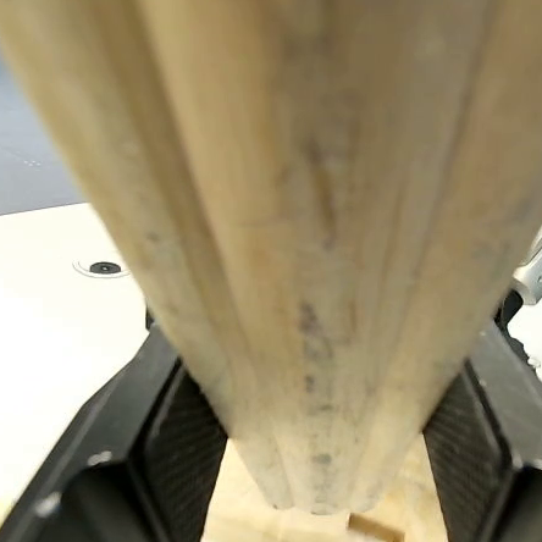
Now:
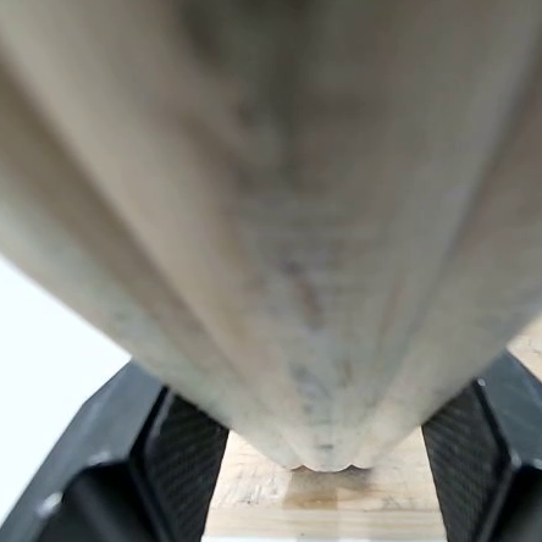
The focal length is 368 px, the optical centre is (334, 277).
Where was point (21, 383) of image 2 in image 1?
[20, 369]
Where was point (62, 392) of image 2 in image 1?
[47, 383]
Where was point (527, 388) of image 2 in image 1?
on the gripper
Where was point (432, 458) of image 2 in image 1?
on the gripper
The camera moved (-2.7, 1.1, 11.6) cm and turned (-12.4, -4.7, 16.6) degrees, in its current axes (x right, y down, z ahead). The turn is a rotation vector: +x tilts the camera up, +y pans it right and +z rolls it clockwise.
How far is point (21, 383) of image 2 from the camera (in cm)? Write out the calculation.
Match in image 1: (20, 369)
Lens distortion: small
Corrected for the turn = (20, 369) rotated by (12.4, 4.7, -16.6) degrees = (106, 358)
Shift in x = 106 − 21 = 85 px
Pixels from centre = 106 − 334 = -228 px
Depth = (focal length × move right − pixels from centre × move ahead) / shift = (368 × (-2.7) − (-228) × 11.6) / 85 = (-993.6 − (-2644.8)) / 85 = 1651.2 / 85 = 19.4 cm
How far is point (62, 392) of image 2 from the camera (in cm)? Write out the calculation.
Match in image 1: (47, 383)
Lens distortion: small
Corrected for the turn = (47, 383) rotated by (12.4, 4.7, -16.6) degrees = (133, 363)
Shift in x = 133 − 62 = 71 px
Pixels from centre = 133 − 334 = -201 px
Depth = (focal length × move right − pixels from centre × move ahead) / shift = (368 × (-2.7) − (-201) × 11.6) / 71 = (-993.6 − (-2331.6)) / 71 = 1338 / 71 = 18.8 cm
